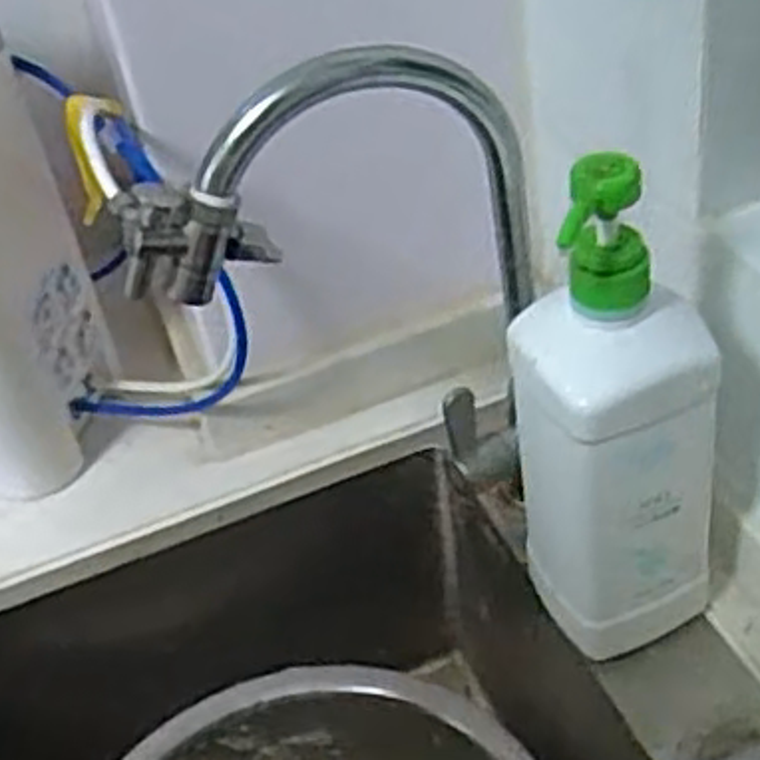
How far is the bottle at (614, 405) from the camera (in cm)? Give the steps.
Edges: (593, 153), (638, 649)
Physical size ≈ 23.4 cm
Size in pixels = √((638 - 593)² + (649 - 153)²) = 498 px
Focal length ≈ 1170 px
Distance = focal length · physical size / size in pixels = 1170 · 23.4 / 498 = 55.0 cm
